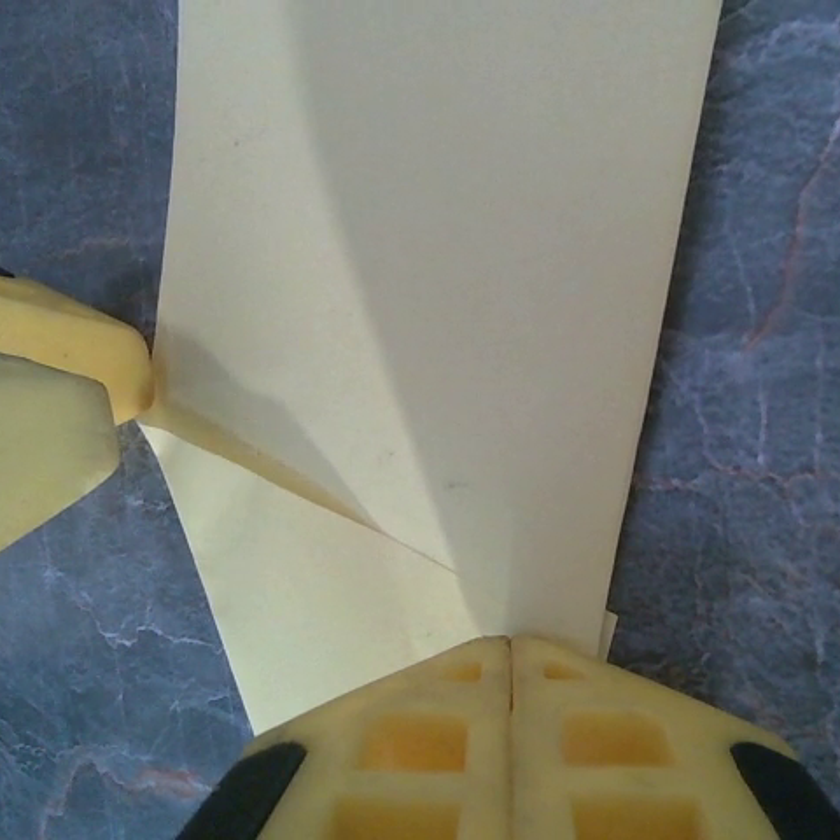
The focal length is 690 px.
<question>Operator question: how far should I jog the arm left/right and up/down to center on the paper at (x=429, y=193)? Use cm.</question>
<answer>left 1.2 and up 5.9</answer>
<question>Looking down the gripper's axis, how far ahead of the tips is the paper at (x=429, y=193)? Use cm. Just the number.</question>
<answer>3.1</answer>
